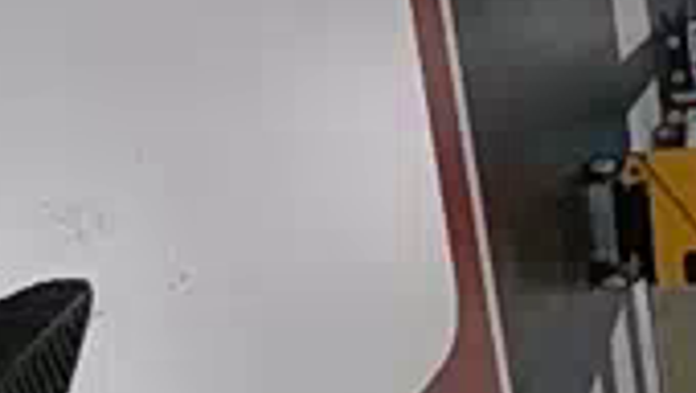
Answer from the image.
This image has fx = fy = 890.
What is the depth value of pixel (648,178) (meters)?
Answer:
Around 4.676 m.
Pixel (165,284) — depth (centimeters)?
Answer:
Around 34.0 cm.
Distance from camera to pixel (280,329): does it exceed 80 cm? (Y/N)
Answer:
N.
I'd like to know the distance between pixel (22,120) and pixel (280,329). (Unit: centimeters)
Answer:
It comes to 16.3 cm.
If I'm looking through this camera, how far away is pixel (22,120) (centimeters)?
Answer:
Its depth is about 28.5 cm.
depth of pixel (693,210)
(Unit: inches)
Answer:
It's 179.8 in away.
